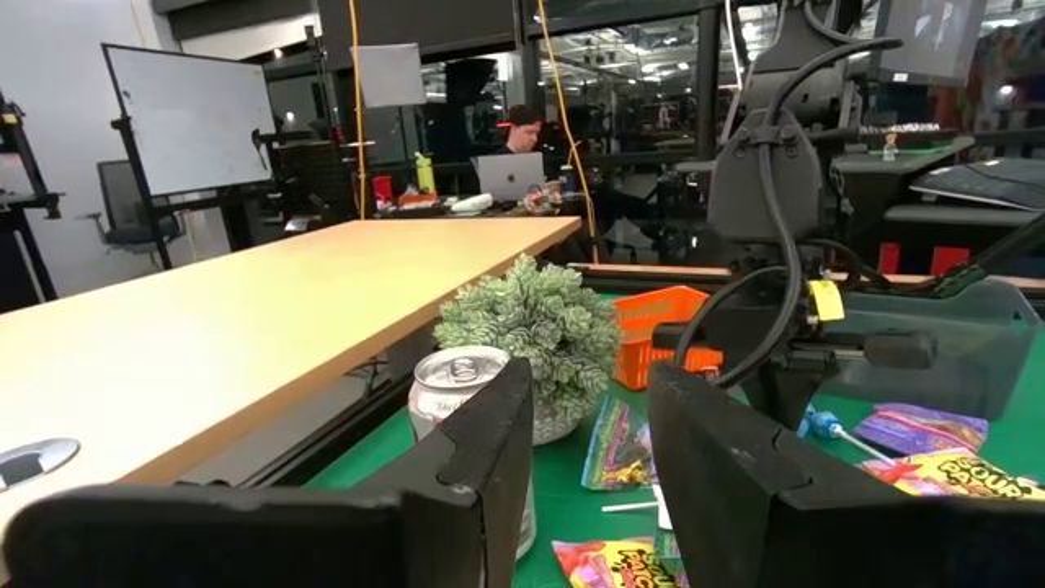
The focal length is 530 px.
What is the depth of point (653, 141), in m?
3.367
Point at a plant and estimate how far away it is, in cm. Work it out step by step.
Position in the image: (528, 312)
Endpoints: (472, 286), (613, 371)
Size in the image = sqrt((613 - 472)**2 + (371 - 286)**2) = 165 px
Real size ~ 12.8 cm
Depth = focal length * real size / size in the image = 530 * 12.8 / 165 = 41.1 cm
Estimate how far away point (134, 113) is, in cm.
286.6
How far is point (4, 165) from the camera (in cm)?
284.3
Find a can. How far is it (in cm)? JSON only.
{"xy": [454, 369], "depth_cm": 29.7}
